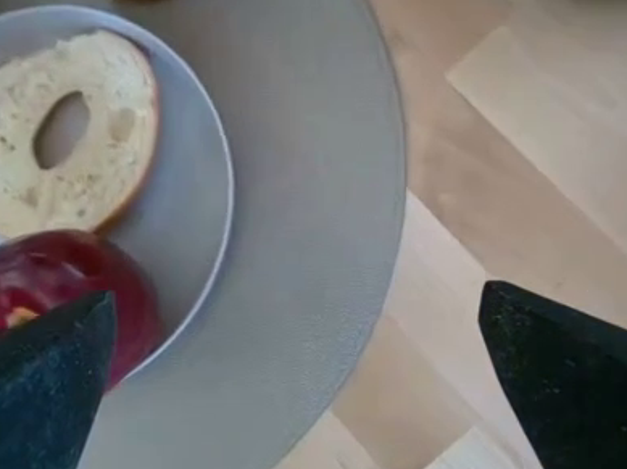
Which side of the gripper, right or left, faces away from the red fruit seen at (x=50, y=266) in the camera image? Right
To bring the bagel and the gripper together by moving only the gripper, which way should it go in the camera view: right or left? Left
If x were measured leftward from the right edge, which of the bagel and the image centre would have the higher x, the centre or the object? The object
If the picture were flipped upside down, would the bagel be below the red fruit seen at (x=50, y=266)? Yes
